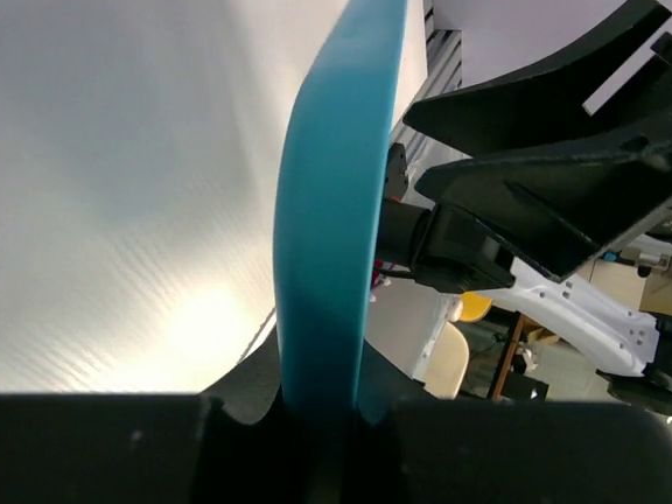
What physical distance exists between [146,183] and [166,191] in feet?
0.047

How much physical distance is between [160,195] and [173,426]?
23.5cm

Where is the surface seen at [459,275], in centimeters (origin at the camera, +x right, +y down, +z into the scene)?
(10.7, 2.1, 40.2)

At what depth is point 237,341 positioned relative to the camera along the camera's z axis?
34.6 cm

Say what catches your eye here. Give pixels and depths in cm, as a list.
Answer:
- lid (335, 205): 6.1 cm

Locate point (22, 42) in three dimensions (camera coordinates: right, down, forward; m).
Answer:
(-0.120, -0.080, 0.171)

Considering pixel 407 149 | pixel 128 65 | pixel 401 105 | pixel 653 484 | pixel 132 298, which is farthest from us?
pixel 407 149

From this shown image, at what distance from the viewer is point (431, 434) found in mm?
33

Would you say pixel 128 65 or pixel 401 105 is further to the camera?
pixel 401 105

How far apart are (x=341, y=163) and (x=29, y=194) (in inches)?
7.13

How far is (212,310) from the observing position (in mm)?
311

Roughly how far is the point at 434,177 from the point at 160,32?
15.1 cm

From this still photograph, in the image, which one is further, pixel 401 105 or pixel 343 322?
pixel 401 105

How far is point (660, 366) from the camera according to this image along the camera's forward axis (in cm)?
45.0

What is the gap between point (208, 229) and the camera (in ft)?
0.942

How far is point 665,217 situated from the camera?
0.643 ft

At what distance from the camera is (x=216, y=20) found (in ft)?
0.819

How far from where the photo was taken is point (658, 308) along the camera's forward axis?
891 millimetres
